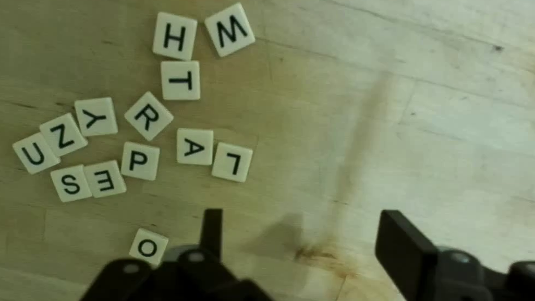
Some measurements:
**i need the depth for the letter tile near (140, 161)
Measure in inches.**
~8.4 inches

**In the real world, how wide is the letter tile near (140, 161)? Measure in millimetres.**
~19 millimetres

